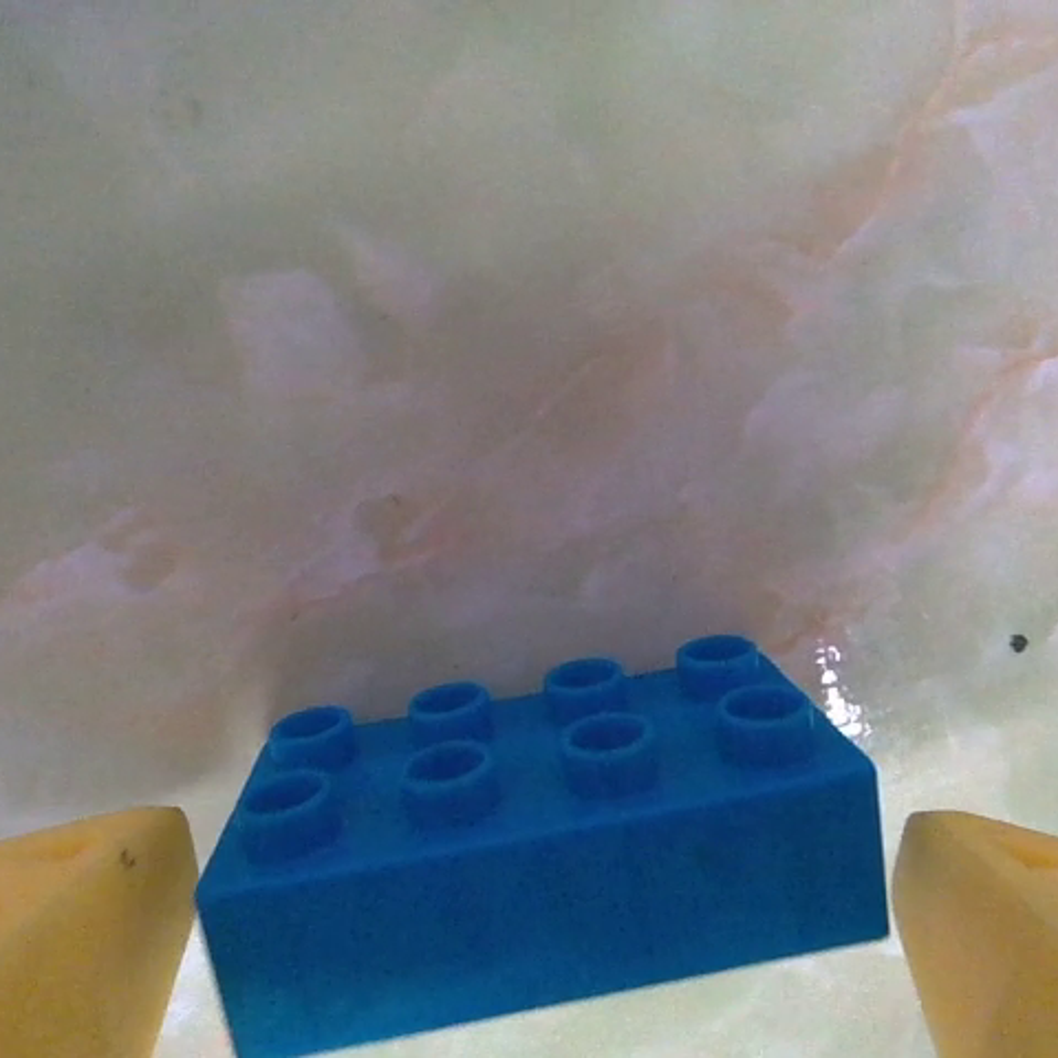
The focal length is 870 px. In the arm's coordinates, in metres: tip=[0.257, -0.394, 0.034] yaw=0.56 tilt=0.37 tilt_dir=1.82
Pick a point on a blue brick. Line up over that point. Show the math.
Blue brick: at (534, 849)
Spot straight below the gripper: (543, 799)
Gap right in the picture ≈ -0.003 m
Gap up in the picture ≈ 0.003 m
Picture right, in the arm's axes = (cos(yaw), sin(yaw)) = (cos(0.56), sin(0.56)) = (0.847, 0.531)
Picture up, in the arm's axes = (-sin(yaw), cos(yaw)) = (-0.531, 0.847)
Move = gap right * picture right + gap up * picture up = -0.003 * (0.847, 0.531) + 0.003 * (-0.531, 0.847) = (-0.004, 0.001) m
Target = tip + move = (0.257, -0.394) + (-0.004, 0.001) = (0.253, -0.393) m
Length of the move = sqrt((-0.004)^2 + 0.001^2) = 0.004 m
Lined up already (within 0.02 m)? 0.004 < 0.02, so yes
